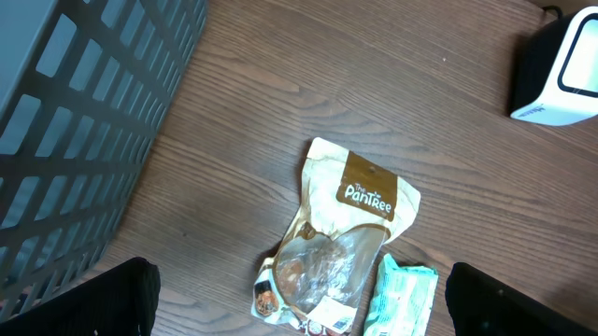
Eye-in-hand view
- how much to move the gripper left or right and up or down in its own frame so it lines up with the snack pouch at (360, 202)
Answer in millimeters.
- 66 mm right / 106 mm down
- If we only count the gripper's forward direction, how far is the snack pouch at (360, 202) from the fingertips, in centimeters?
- 21.1 cm
